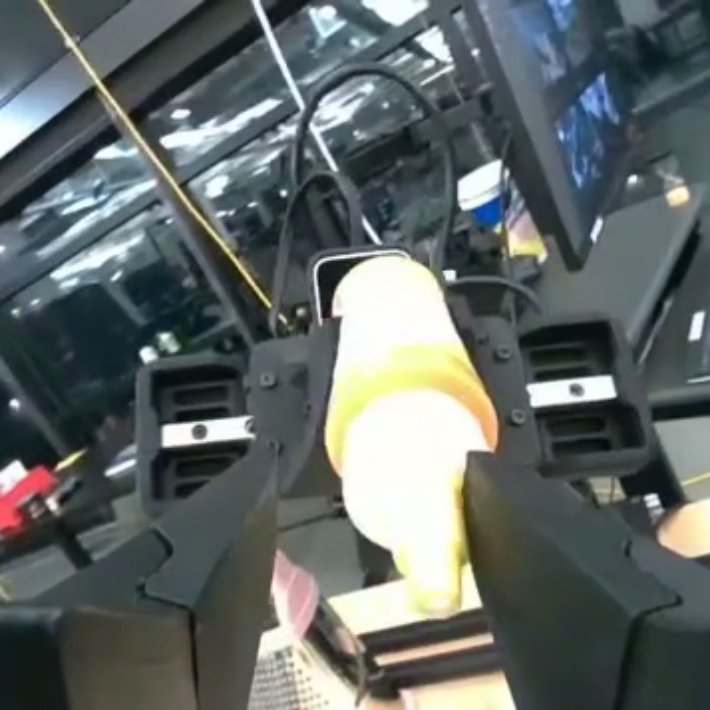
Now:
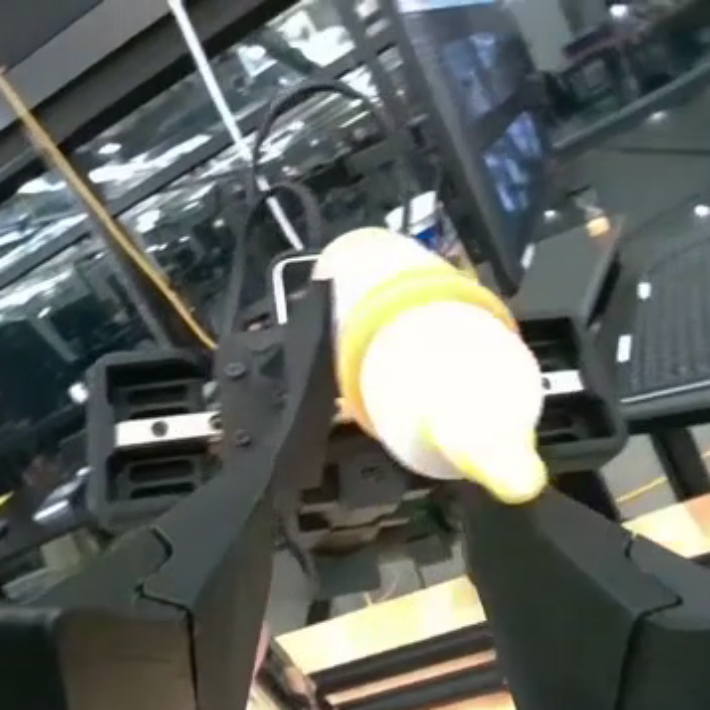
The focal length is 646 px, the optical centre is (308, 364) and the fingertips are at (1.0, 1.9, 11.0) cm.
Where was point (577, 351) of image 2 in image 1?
[613, 355]
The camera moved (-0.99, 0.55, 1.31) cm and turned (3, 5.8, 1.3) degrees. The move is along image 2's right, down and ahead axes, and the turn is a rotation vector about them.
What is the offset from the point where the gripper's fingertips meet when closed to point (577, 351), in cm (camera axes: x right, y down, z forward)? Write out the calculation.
Same point in image 1: (613, 355)
Lens distortion: small
Corrected for the turn = (613, 355) rotated by (-3, -5.8, -1.3) degrees = (537, 383)
Parallax in x = 537 - 577 = -40 px
Pixels from centre = 537 - 308 = 229 px
Depth = (focal length · move right - pixels from centre · move ahead) / parallax = (646 · (-0.99) - 229 · 1.31) / (-40) = (-639.54 - 299.99) / (-40) = -939.53 / (-40) = 23.5 cm
Right of the camera = (x - centre x) · depth / focal length = (577 - 308) · 23.5 / 646 = 9.8 cm
Down from the camera = (y - centre y) · depth / focal length = (351 - 364) · 23.5 / 646 = -0.5 cm
Offset = (right, down, depth) - fingertips = (9.8, -0.5, 23.5) - (1.0, 1.9, 11.0) = (8.8, -2.4, 12.5) cm
If I closed now, would that point be between the fingertips? no
